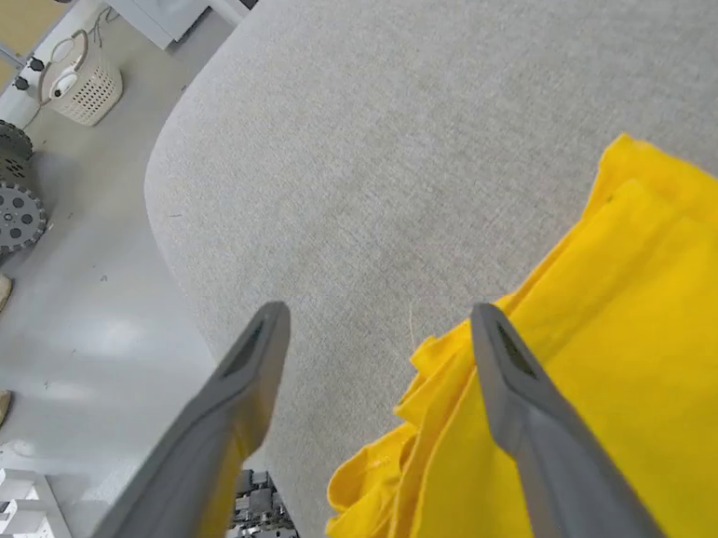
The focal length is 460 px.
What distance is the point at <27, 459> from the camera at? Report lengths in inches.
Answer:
42.1 in
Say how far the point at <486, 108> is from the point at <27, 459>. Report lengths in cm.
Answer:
128.8 cm
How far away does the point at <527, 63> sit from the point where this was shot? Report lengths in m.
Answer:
0.204 m
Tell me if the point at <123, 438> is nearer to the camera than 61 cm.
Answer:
No
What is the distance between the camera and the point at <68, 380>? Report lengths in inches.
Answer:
43.8 in
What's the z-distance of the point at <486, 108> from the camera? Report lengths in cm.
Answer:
20.6 cm
